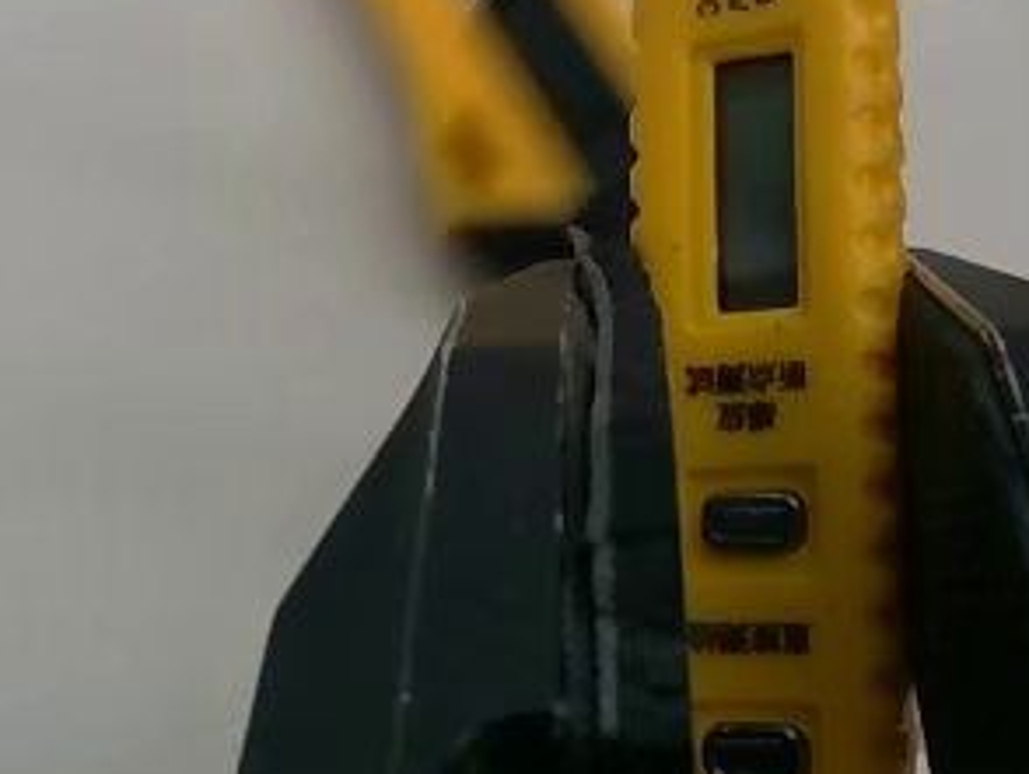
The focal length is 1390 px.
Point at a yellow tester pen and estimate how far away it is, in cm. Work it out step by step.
Pixel: (768, 190)
Edge pixels: (640, 231), (902, 223)
Size in the image = √((902 - 640)² + (231 - 223)²) = 262 px
Physical size ≈ 1.7 cm
Depth = focal length · physical size / size in the image = 1390 · 1.7 / 262 = 9.0 cm
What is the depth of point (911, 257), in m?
0.086
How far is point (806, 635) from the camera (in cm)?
8.3
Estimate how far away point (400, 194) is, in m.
0.162
